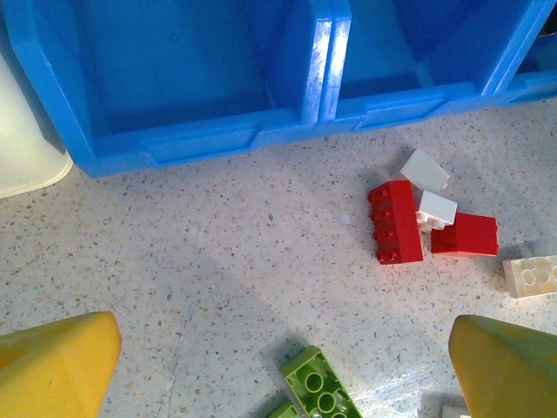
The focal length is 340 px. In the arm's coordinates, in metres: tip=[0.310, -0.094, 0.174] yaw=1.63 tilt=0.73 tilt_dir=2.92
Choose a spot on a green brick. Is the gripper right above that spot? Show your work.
Green brick: pixel (319, 392)
Where the gripper would land: (229, 303)
Offset right in the image ≈ 0.061 m
Offset up in the image ≈ -0.057 m
Image right, in the arm's axes = (cos(yaw), sin(yaw)) = (cos(1.63), sin(1.63)) = (-0.059, 0.998)
Image up, in the arm's axes = (-sin(yaw), cos(yaw)) = (-0.998, -0.059)
Move = offset right × image right + offset up × image up = 0.061 × (-0.059, 0.998) + (-0.057) × (-0.998, -0.059) = (0.053, 0.064) m
Goal = tip + move = (0.310, -0.094) + (0.053, 0.064) = (0.363, -0.030) m
Length of the move = √(0.053² + 0.064²) = 0.083 m
Lined up (within 0.02 m)? 0.083 ≥ 0.02, so no
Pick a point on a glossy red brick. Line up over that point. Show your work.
Glossy red brick: pixel (393, 212)
Where the gripper would land: (229, 303)
Offset right in the image ≈ 0.118 m
Offset up in the image ≈ 0.068 m
Image right, in the arm's axes = (cos(yaw), sin(yaw)) = (cos(1.63), sin(1.63)) = (-0.059, 0.998)
Image up, in the arm's axes = (-sin(yaw), cos(yaw)) = (-0.998, -0.059)
Move = offset right × image right + offset up × image up = 0.118 × (-0.059, 0.998) + 0.068 × (-0.998, -0.059) = (-0.075, 0.114) m
Goal = tip + move = (0.310, -0.094) + (-0.075, 0.114) = (0.235, 0.020) m
Length of the move = √((-0.075)² + 0.114²) = 0.136 m
Lined up before the move (within 0.02 m)? 0.136 ≥ 0.02, so no
